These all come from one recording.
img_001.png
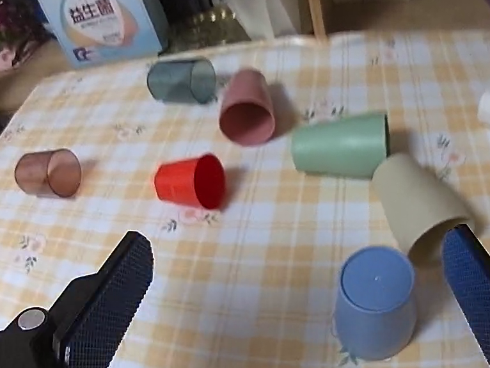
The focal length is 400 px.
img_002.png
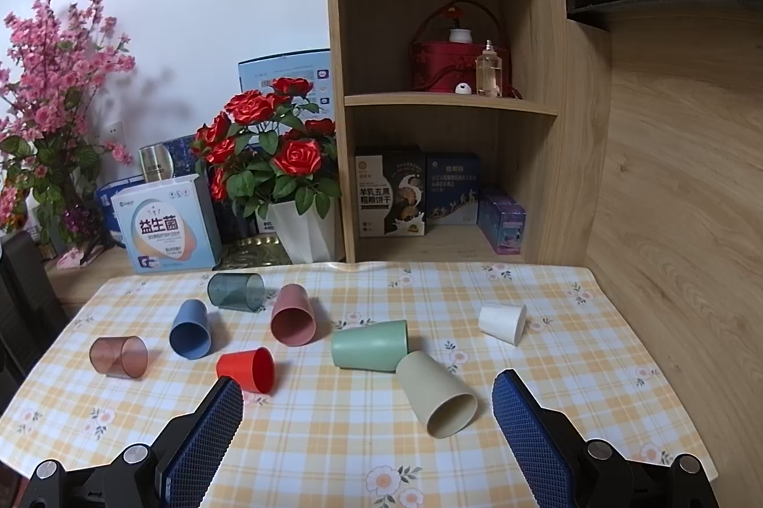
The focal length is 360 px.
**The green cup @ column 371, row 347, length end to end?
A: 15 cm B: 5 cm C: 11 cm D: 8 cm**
C: 11 cm

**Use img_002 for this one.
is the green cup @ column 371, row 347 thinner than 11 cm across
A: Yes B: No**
A: Yes

